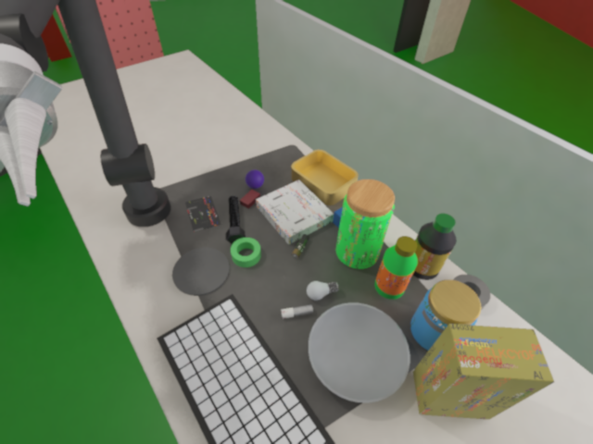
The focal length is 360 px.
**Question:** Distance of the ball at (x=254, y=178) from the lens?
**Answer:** Around 743 millimeters.

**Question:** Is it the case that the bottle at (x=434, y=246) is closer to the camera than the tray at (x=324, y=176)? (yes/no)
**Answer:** Yes.

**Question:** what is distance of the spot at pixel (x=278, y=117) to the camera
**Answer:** Around 1501 millimeters.

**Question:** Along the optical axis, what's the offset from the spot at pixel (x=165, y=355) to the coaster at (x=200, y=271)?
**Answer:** Around 106 millimeters.

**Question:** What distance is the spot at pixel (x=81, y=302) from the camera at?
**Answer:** Around 1249 millimeters.

